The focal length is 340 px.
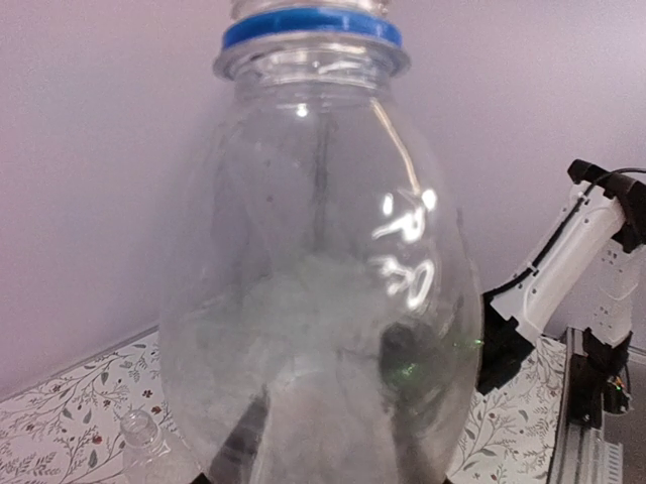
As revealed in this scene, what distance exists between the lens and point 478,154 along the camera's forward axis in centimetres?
68.9

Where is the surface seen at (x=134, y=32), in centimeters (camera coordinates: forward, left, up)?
(45.1, 31.2, 34.6)

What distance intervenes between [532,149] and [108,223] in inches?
32.65

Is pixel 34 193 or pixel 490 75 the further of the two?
pixel 490 75

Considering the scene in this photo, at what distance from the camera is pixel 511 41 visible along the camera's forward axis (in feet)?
1.851

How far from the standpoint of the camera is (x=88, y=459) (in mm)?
329

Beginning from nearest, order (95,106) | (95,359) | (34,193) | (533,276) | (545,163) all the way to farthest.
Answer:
(533,276)
(34,193)
(95,106)
(95,359)
(545,163)

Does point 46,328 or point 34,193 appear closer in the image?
point 34,193

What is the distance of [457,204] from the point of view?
753mm

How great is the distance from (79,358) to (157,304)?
7.89 inches

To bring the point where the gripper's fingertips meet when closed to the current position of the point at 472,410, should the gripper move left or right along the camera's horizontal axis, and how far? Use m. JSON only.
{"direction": "right", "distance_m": 0.242}

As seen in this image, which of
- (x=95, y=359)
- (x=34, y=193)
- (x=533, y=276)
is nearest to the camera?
(x=533, y=276)

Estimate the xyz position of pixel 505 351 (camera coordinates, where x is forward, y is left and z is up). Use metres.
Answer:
(0.301, -0.187, -0.115)

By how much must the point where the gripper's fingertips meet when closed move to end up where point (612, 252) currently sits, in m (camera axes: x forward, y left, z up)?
(0.239, -0.376, 0.033)

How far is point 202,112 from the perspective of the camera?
61.5cm

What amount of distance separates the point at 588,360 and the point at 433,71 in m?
0.679

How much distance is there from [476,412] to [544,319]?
9.66 inches

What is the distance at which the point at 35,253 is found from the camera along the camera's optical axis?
41.8 cm

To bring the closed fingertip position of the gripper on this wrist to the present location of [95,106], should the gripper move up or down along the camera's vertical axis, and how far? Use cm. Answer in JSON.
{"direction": "up", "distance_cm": 26.3}

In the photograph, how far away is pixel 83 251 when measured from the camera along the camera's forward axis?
0.489 m

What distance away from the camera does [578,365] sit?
512 millimetres

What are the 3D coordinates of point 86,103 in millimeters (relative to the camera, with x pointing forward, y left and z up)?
(430, 369, 213)

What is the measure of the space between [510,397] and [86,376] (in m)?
0.728

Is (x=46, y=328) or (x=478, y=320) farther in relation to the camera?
(x=46, y=328)

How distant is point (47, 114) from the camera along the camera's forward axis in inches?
15.07

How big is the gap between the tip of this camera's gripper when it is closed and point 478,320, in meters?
0.303

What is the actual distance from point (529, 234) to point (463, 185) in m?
0.188
